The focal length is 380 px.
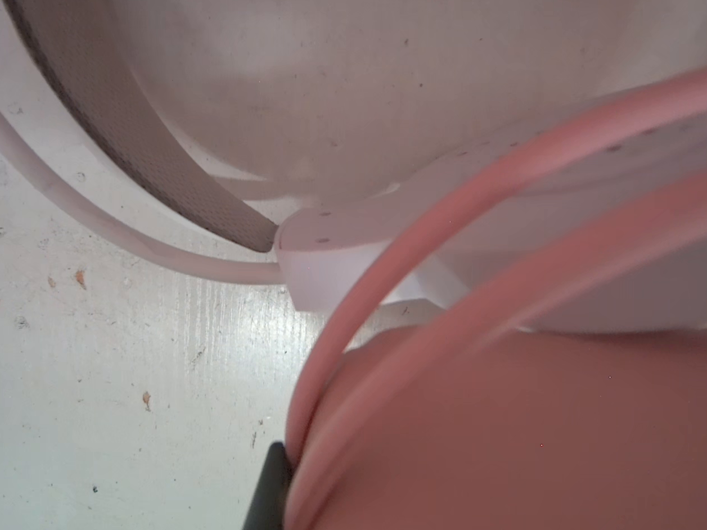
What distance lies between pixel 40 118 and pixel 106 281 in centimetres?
6.3

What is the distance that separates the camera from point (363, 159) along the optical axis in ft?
0.484

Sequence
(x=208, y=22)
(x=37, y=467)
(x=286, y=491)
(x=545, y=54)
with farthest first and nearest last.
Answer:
(x=37, y=467) > (x=545, y=54) > (x=208, y=22) > (x=286, y=491)

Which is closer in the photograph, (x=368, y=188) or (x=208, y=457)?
(x=368, y=188)

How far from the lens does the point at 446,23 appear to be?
13.6 cm

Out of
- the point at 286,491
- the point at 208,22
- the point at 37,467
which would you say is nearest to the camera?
the point at 286,491

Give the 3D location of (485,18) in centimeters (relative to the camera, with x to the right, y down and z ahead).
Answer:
(4.5, -8.1, 13.8)

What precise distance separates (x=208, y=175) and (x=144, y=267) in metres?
0.047

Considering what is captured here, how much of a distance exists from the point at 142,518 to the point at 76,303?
128mm

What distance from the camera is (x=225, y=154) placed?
13.6 centimetres

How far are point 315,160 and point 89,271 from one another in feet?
0.339

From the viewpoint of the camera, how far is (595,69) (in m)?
0.153

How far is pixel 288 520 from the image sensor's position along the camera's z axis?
0.224 ft

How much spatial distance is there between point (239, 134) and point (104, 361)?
0.116 meters

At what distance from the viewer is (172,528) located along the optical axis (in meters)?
0.204

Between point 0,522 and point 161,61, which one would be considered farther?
point 0,522

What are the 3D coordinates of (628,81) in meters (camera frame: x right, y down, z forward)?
(0.100, -0.065, 0.157)

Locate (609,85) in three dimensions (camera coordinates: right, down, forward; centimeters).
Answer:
(9.3, -6.3, 15.6)

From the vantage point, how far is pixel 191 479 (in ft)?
0.635

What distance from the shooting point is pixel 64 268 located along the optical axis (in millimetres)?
140

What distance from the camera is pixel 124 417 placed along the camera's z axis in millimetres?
172

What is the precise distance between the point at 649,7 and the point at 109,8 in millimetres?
187
